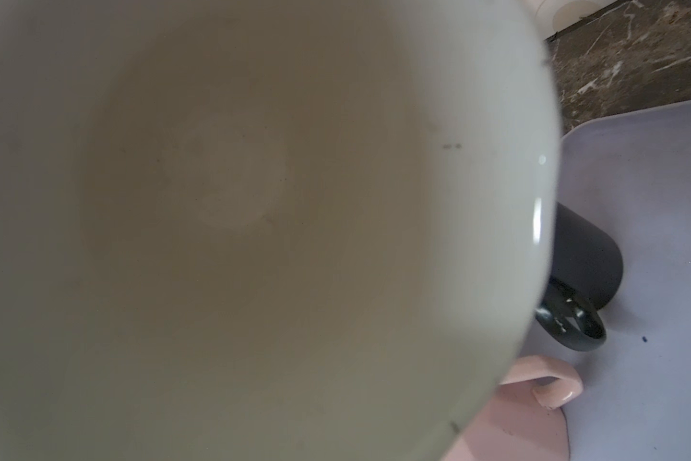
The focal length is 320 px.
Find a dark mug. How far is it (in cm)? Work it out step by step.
Pixel: (586, 271)
Edges: (567, 347), (592, 224)
Span in pixels = sqrt((592 - 567)**2 + (347 - 224)**2) = 126 px
Physical span ~ 9.8 cm
Distance from the camera = focal length * physical span / span in pixels = 320 * 9.8 / 126 = 24.9 cm
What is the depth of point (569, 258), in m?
0.242
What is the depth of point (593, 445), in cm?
23.1
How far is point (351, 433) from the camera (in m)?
0.062
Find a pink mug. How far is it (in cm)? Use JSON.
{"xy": [509, 447], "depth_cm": 22.8}
